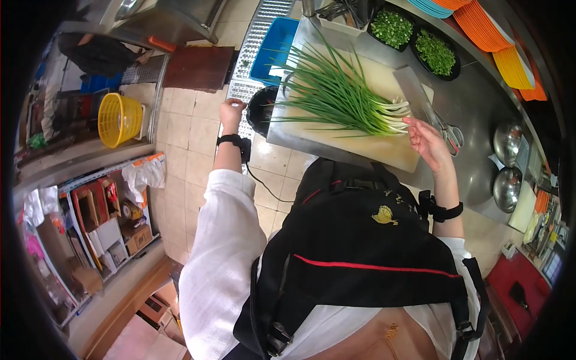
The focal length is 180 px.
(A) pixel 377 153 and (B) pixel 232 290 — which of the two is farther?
(A) pixel 377 153

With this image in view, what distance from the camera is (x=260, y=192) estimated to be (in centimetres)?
144.2

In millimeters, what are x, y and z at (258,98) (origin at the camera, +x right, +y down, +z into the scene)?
(-184, -442, 918)

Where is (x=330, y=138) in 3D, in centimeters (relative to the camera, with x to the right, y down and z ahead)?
(10.9, -11.8, 51.1)

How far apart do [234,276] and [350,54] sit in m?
0.575

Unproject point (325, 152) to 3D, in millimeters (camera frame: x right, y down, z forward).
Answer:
(97, -85, 547)

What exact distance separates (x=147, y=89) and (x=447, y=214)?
7.450 ft

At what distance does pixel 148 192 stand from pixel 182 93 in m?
1.111

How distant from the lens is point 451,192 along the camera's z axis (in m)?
0.272

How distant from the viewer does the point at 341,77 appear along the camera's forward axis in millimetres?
402

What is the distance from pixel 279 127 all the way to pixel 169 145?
54.66 inches

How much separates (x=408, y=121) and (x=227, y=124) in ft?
1.460

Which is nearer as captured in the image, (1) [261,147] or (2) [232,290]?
(2) [232,290]

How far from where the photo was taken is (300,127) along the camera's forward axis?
51.3cm

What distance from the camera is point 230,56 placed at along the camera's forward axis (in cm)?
113.6

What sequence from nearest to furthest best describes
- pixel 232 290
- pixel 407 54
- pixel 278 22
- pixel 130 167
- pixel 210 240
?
pixel 232 290, pixel 210 240, pixel 407 54, pixel 278 22, pixel 130 167

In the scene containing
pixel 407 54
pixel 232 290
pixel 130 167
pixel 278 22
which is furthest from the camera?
pixel 130 167

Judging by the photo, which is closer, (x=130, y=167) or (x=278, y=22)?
(x=278, y=22)

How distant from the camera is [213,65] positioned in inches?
45.88

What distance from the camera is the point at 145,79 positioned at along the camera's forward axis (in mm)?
1240

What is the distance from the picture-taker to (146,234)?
138.1cm

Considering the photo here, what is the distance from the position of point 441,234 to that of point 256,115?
94.7 centimetres

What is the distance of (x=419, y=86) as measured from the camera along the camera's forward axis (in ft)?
1.343
